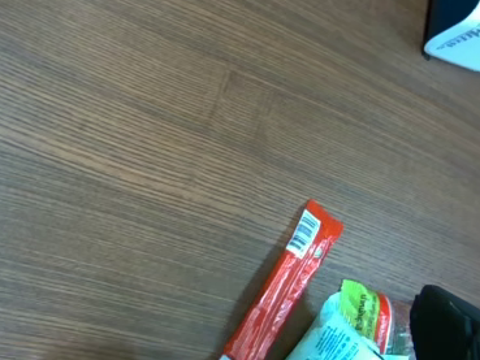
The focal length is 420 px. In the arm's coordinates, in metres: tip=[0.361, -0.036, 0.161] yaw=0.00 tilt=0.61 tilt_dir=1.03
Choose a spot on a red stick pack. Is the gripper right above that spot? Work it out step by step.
Red stick pack: at (316, 233)
Going straight down, the gripper lands at: (105, 231)
Gap right in the picture ≈ 0.150 m
Gap up in the picture ≈ -0.006 m
Picture right, in the arm's axes = (cos(yaw), sin(yaw)) = (cos(0.00), sin(0.00)) = (1.000, 0.000)
Picture up, in the arm's axes = (-sin(yaw), cos(yaw)) = (0.000, 1.000)
Move = gap right · picture right + gap up · picture up = 0.150 · (1.000, 0.000) + (-0.006) · (0.000, 1.000) = (0.150, -0.006) m
New position = tip + move = (0.361, -0.036) + (0.150, -0.006) = (0.511, -0.042) m
Length of the move = √(0.150² + (-0.006)²) = 0.150 m
Lined up (within 0.02 m)? 0.150 ≥ 0.02, so no
